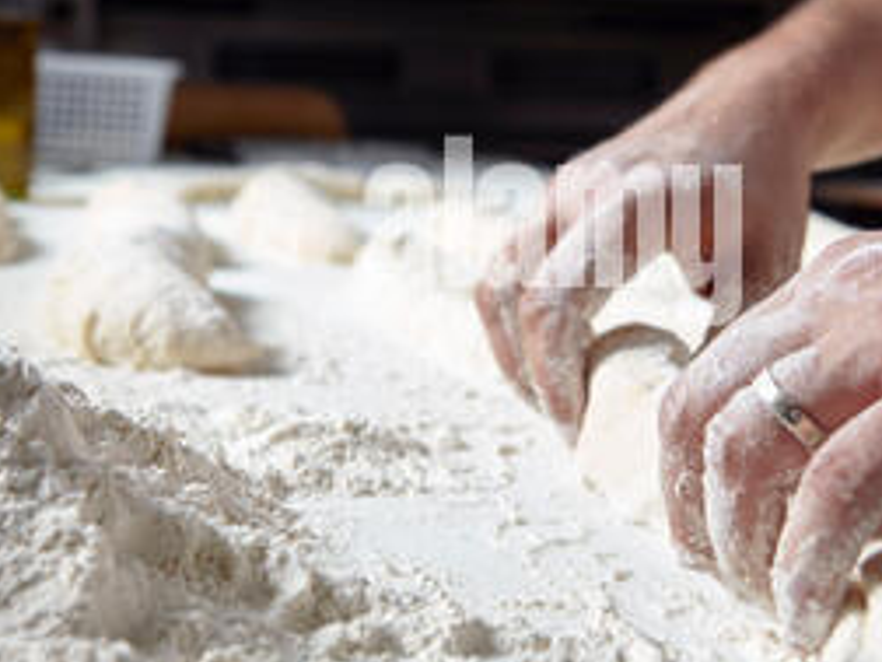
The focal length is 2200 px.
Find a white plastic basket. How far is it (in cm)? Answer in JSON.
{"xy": [61, 99], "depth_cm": 175.1}
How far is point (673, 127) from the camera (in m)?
1.001
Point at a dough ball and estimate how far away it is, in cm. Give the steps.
Pixel: (141, 313)
Edges: (50, 281), (260, 352)
Size in pixels = √((260 − 50)² + (352 − 281)²) = 222 px
Physical size ≈ 10.3 cm
Depth = focal length × physical size / size in pixels = 2200 × 10.3 / 222 = 102.1 cm
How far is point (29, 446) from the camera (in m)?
0.756
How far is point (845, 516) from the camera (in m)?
0.736
